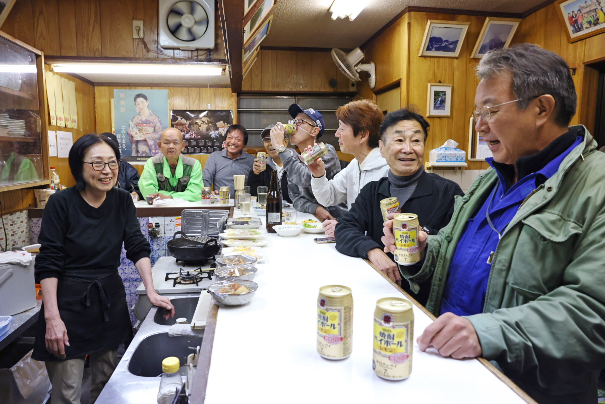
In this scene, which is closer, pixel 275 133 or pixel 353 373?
pixel 353 373

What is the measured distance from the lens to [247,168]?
5.11 m

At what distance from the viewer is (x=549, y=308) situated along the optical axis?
98cm

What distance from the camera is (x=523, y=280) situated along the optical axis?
1.10m

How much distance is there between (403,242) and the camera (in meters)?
1.32

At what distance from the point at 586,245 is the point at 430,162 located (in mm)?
3863

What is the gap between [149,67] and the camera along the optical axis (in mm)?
4617

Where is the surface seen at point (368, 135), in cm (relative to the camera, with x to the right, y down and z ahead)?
(45, -45, 263)

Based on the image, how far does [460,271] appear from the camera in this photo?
137 centimetres

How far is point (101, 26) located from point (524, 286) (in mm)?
4982

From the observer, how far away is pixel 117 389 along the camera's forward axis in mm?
1563

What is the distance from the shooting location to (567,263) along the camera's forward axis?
1067 millimetres

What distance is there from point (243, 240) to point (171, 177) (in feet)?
9.44

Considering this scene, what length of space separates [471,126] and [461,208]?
3.73 meters

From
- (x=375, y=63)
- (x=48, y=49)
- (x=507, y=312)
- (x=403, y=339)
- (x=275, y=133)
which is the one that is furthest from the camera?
(x=375, y=63)

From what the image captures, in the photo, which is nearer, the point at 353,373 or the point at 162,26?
the point at 353,373

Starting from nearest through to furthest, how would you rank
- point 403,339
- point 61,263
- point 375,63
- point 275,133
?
point 403,339, point 61,263, point 275,133, point 375,63

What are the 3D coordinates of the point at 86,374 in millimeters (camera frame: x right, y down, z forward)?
(-1827, 1464, 3287)

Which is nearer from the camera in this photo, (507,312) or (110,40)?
(507,312)

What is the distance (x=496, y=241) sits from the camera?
1.26 meters

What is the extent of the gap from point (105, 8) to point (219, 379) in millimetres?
4877

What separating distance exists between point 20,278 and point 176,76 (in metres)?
3.62

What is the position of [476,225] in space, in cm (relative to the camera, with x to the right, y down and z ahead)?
(62, 9, 138)
